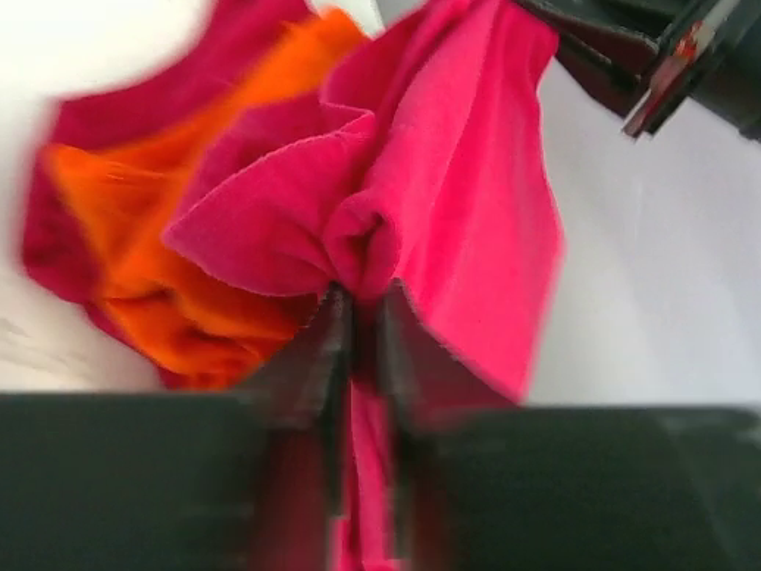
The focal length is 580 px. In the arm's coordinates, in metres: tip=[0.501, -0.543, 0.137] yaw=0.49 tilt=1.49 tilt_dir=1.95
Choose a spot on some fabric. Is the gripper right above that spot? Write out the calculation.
Fabric: at (209, 331)
Spot straight below the gripper: (252, 328)
Gap right in the image ≈ -0.007 m
Gap up in the image ≈ -0.001 m
Image right, in the arm's axes = (cos(yaw), sin(yaw)) = (cos(0.49), sin(0.49)) = (0.882, 0.471)
Image up, in the arm's axes = (-sin(yaw), cos(yaw)) = (-0.471, 0.882)
Move = gap right × image right + gap up × image up = -0.007 × (0.882, 0.471) + (-0.001) × (-0.471, 0.882) = (-0.006, -0.004) m
New position = tip + move = (0.501, -0.543) + (-0.006, -0.004) = (0.495, -0.547) m
Length of the move = √((-0.006)² + (-0.004)²) = 0.007 m
Lined up (within 0.02 m)? 0.007 < 0.02, so yes
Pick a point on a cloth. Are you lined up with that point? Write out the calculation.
Cloth: at (401, 172)
Spot straight below the gripper: (252, 328)
Gap right in the image ≈ -0.011 m (measured in the arm's xy plane; from this camera angle, the point appears right of the landing spot)
Gap up in the image ≈ 0.023 m
Image right, in the arm's axes = (cos(yaw), sin(yaw)) = (cos(0.49), sin(0.49)) = (0.882, 0.471)
Image up, in the arm's axes = (-sin(yaw), cos(yaw)) = (-0.471, 0.882)
Move = gap right × image right + gap up × image up = -0.011 × (0.882, 0.471) + 0.023 × (-0.471, 0.882) = (-0.021, 0.015) m
New position = tip + move = (0.501, -0.543) + (-0.021, 0.015) = (0.480, -0.528) m
Length of the move = √((-0.021)² + 0.015²) = 0.026 m
Lined up (within 0.02 m)? 0.026 ≥ 0.02, so no
